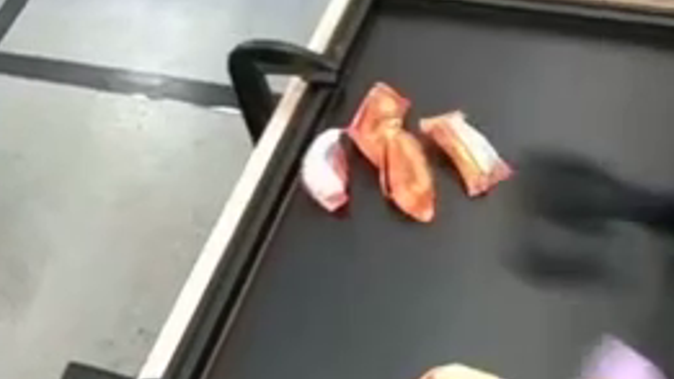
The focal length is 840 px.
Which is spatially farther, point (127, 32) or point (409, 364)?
point (127, 32)

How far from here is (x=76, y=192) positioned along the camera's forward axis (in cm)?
181.8

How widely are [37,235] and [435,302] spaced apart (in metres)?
1.369

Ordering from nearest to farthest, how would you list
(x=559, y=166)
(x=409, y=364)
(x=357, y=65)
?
(x=409, y=364)
(x=559, y=166)
(x=357, y=65)

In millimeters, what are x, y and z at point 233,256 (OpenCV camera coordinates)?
(-79, 51, 628)

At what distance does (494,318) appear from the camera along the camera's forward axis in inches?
22.82

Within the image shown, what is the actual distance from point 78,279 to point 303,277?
1.171 metres

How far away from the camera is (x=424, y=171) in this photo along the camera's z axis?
2.093 feet

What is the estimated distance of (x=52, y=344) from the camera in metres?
1.595

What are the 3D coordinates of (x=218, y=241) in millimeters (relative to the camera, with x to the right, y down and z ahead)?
(-92, 40, 640)

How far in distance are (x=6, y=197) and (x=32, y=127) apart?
0.661ft

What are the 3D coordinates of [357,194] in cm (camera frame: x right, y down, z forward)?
(1.5, 0.5, 66.2)

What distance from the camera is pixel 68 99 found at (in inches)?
78.62

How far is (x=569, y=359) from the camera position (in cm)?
55.3

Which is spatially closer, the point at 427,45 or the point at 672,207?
the point at 672,207

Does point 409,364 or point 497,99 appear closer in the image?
point 409,364

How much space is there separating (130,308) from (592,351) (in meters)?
1.216

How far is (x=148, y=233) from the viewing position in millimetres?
1718

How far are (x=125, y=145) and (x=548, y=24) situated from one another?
131.8 centimetres

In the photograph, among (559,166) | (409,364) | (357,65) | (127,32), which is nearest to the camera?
(409,364)

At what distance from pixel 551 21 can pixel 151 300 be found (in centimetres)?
109.6

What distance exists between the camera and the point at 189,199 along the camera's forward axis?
175.7 centimetres

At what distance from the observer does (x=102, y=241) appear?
1726mm
